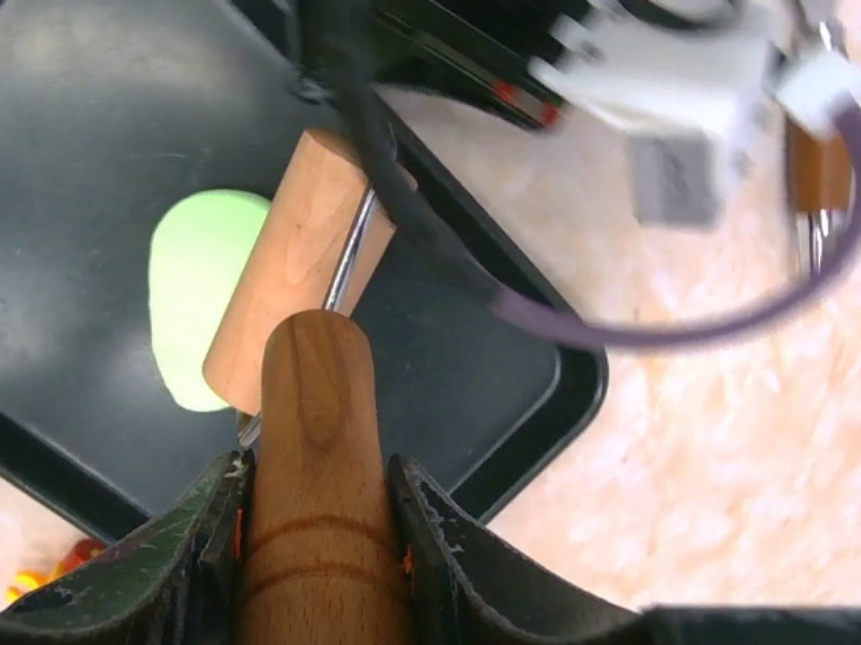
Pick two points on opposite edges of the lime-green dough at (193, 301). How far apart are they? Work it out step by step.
Physical span ≈ 10.3 cm
Endpoints: (174, 400), (216, 192)
Span in pixels = √((216 - 174)² + (400 - 192)²) = 212 px
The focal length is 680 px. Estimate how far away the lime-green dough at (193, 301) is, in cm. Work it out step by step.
Depth = focal length · physical span / span in pixels = 680 · 10.3 / 212 = 33.0 cm
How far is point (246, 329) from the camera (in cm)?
22.4
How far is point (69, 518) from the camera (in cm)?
33.1
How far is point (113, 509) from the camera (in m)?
0.34
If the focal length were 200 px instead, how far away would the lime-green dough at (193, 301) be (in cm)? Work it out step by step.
Depth = focal length · physical span / span in pixels = 200 · 10.3 / 212 = 9.7 cm
